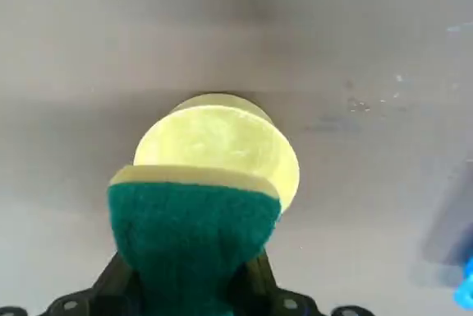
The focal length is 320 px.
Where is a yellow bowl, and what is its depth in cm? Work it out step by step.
Location: (220, 131)
Endpoints: (157, 122), (298, 165)
Size in the image = √((298 − 157)² + (165 − 122)²) = 147 px
True size ≈ 9.7 cm
Distance = focal length × true size ÷ size in the image = 320 × 9.7 ÷ 147 = 21.1 cm
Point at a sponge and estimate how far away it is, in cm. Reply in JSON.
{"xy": [187, 224], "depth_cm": 11.3}
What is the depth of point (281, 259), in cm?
34.6
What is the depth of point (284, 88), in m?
0.231
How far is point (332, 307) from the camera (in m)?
0.395
